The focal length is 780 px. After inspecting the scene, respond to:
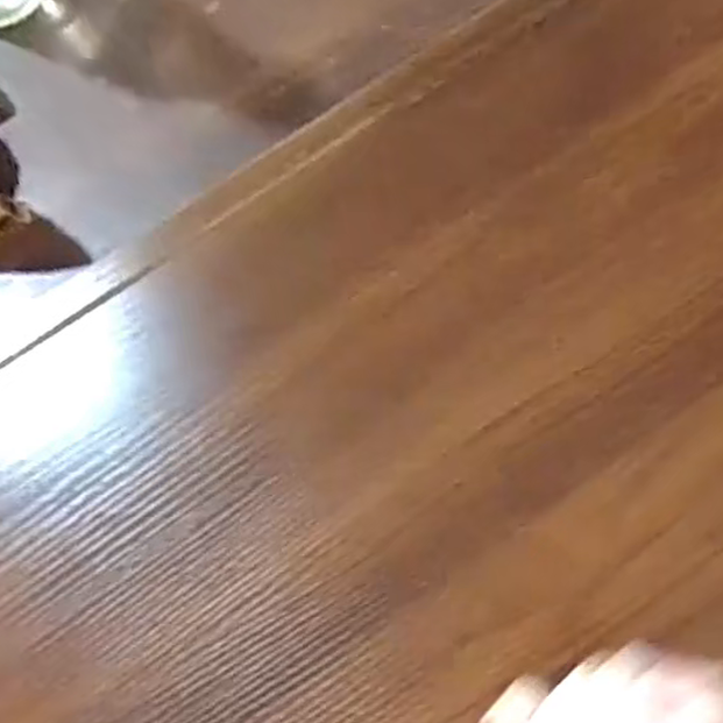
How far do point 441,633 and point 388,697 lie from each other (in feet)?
0.126

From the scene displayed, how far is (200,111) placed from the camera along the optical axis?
52.2 cm

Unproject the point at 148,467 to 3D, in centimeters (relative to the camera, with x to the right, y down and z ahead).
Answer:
(-9.6, 5.4, 39.5)

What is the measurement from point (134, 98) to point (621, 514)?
14.71 inches

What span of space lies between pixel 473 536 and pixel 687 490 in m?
0.103

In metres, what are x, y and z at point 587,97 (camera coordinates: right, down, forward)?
(0.117, -0.130, 0.409)

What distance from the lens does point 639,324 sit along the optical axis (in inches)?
14.43

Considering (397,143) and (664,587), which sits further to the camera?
(397,143)

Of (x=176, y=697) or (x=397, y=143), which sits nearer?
(x=176, y=697)

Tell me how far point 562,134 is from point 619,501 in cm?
18.7

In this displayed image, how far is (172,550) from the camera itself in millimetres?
380

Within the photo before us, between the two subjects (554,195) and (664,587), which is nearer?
(664,587)

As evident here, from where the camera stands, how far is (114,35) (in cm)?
54.0

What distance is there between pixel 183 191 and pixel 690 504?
0.336 meters

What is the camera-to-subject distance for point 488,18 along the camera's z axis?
0.432 metres

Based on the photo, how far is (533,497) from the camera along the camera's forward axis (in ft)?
1.160

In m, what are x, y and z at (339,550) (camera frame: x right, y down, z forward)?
(-0.009, 0.089, 0.365)

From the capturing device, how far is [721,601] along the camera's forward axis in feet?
1.034

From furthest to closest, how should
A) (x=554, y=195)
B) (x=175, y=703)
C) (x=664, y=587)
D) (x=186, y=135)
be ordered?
1. (x=186, y=135)
2. (x=554, y=195)
3. (x=175, y=703)
4. (x=664, y=587)

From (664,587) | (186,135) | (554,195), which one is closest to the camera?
(664,587)

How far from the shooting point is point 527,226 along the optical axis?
0.395 metres

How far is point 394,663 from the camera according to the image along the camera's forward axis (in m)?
0.346

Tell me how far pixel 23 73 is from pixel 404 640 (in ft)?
1.322
